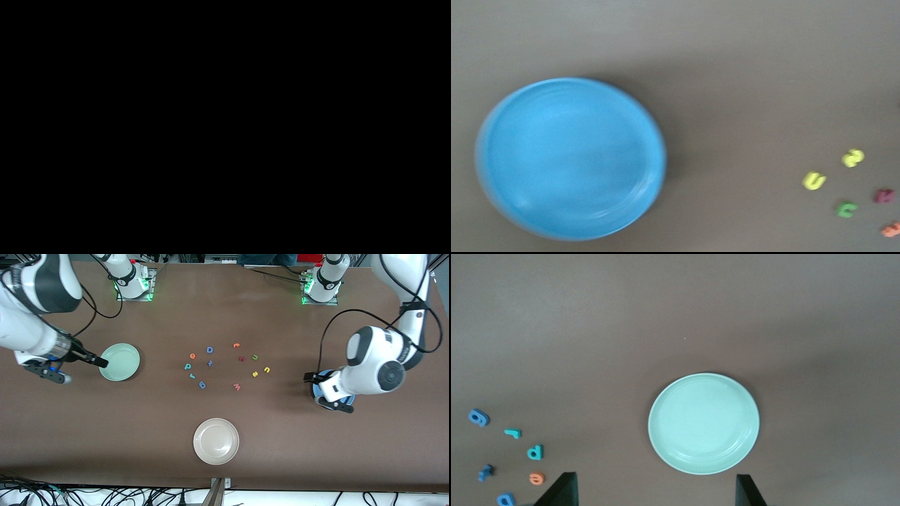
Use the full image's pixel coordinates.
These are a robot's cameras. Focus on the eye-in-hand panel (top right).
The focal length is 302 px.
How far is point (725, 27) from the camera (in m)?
0.332
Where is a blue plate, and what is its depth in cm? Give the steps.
Location: (572, 158)
Endpoints: (475, 159), (666, 159)
Size in pixels = 666 - 475 = 191 px
Actual size ≈ 21.9 cm
Distance from the camera = focal length · actual size / size in pixels = 302 · 21.9 / 191 = 34.6 cm
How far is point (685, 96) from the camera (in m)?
0.353
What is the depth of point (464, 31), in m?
0.292
